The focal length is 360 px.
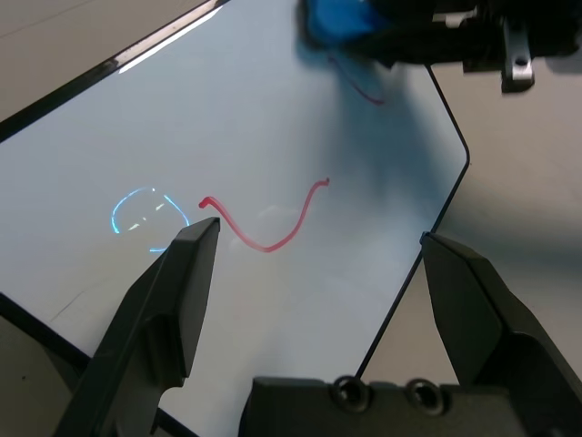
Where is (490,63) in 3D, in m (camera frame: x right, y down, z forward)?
(0.116, -0.091, 0.206)

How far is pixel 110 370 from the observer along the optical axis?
0.063 meters

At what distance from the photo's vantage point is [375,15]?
21.3 cm

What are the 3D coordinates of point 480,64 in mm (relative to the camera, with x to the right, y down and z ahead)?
(112, -92, 210)

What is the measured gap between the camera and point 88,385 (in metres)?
0.061

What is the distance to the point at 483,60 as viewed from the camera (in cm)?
20.7

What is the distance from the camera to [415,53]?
0.693ft

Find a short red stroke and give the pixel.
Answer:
[356,86]

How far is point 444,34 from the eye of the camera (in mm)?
204

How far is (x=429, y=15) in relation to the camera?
207 millimetres

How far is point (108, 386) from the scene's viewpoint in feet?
0.199
